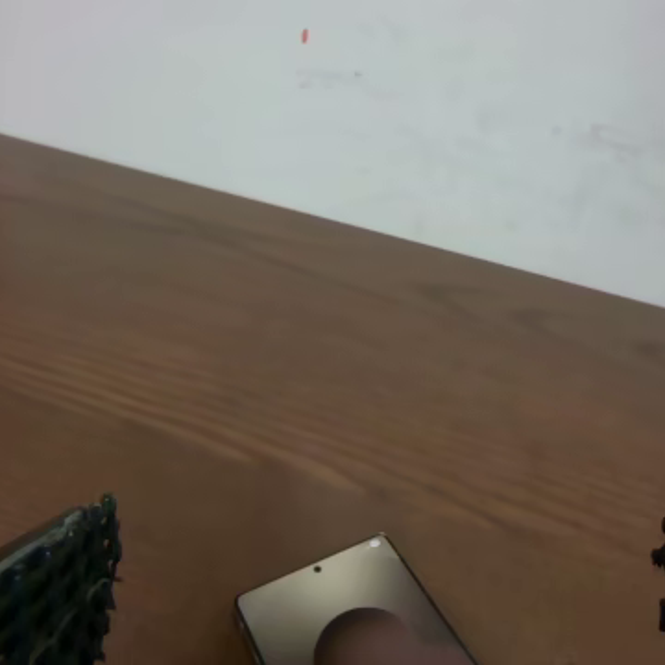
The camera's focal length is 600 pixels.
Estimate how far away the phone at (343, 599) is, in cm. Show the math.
True size ~ 8.3 cm
Edges: (237, 599), (431, 599)
Size in the image = 431 - 237 = 194 px
Distance = focal length * true size / size in the image = 600 * 8.3 / 194 = 25.7 cm
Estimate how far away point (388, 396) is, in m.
0.397
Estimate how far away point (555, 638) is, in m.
0.274
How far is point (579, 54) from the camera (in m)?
0.510
